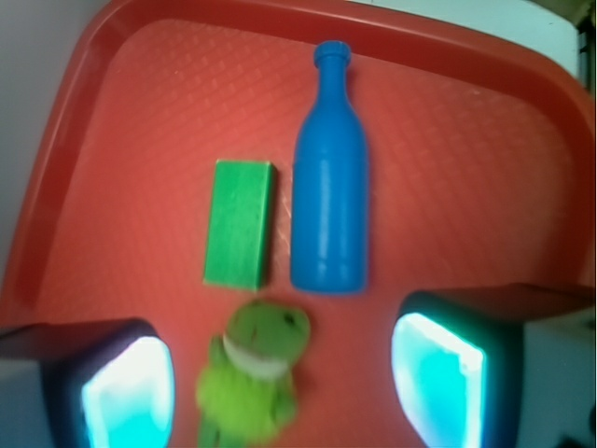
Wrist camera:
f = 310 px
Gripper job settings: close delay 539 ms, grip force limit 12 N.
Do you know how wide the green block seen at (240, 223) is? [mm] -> 28 mm
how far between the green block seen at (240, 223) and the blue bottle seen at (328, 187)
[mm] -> 43 mm
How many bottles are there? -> There is one bottle.
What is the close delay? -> 539 ms
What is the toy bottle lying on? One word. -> Tray
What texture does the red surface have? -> A fine raised crosshatch texture
